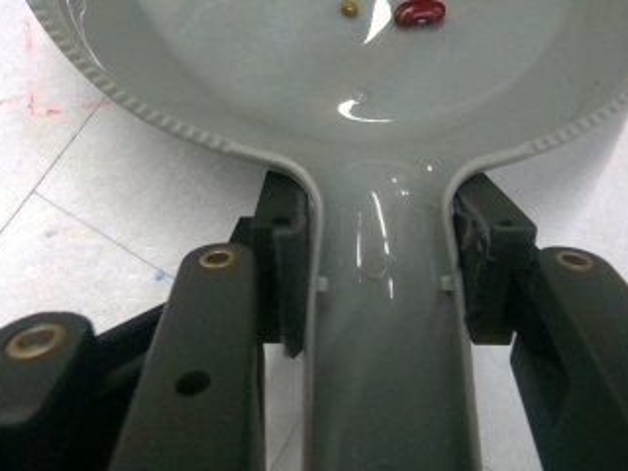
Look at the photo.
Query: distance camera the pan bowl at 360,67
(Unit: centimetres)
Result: The estimated depth of the pan bowl at 360,67 from the camera is 11.6 centimetres.
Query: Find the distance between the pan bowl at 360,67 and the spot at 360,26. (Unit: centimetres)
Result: The spot at 360,26 lies at a distance from the pan bowl at 360,67 of about 1.4 centimetres.
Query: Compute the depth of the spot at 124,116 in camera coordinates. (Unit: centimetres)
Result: Relative to the camera, the spot at 124,116 sits at a depth of 12.4 centimetres.
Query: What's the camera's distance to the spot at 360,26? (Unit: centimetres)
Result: Seen from the camera, the spot at 360,26 lies at a depth of 12.0 centimetres.
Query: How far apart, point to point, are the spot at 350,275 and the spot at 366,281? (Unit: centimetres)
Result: Measured in 3D, the distance from the spot at 350,275 to the spot at 366,281 is 0.3 centimetres.
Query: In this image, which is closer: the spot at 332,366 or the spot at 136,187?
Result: When the spot at 332,366 and the spot at 136,187 are compared by distance to the camera, the closer is the spot at 332,366.
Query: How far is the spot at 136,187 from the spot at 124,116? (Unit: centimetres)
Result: The distance from the spot at 136,187 to the spot at 124,116 is 2.2 centimetres.
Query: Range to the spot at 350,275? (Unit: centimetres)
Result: The camera depth at the spot at 350,275 is 8.8 centimetres.
